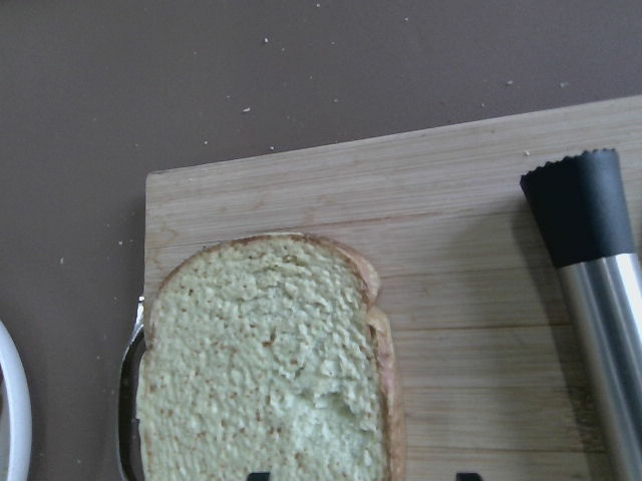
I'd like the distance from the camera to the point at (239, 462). 18.6 cm
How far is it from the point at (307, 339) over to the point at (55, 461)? 17.3 cm
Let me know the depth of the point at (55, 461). 25.0 cm
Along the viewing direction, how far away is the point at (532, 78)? 21.0 cm
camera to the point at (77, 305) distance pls 26.3 cm
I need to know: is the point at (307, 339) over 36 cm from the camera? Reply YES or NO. NO
